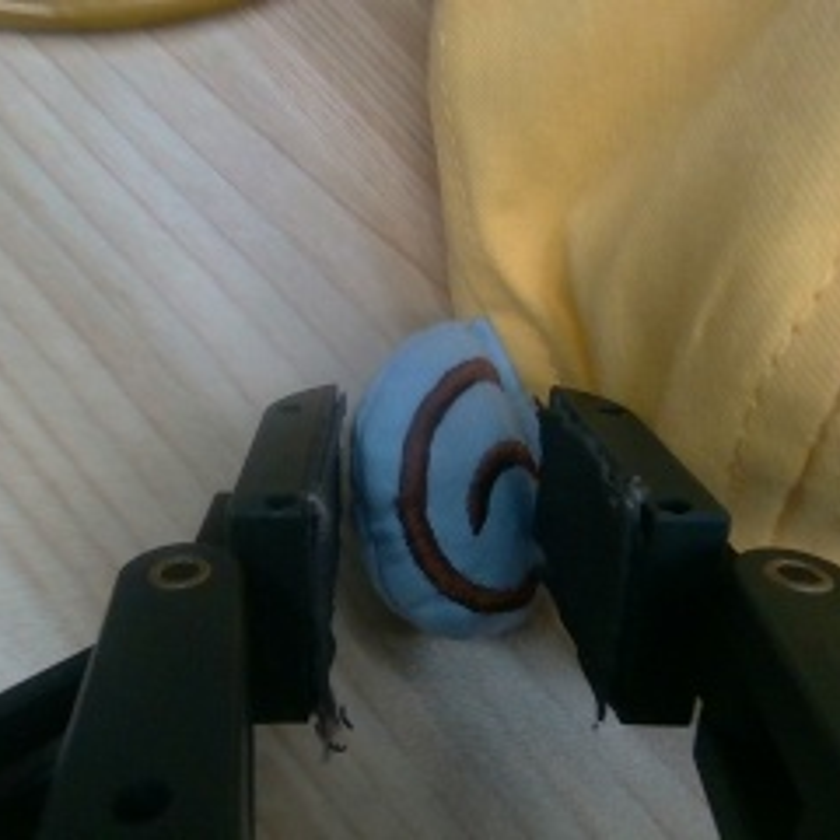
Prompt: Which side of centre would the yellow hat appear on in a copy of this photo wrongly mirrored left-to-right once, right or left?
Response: left

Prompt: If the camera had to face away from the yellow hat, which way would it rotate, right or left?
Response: left

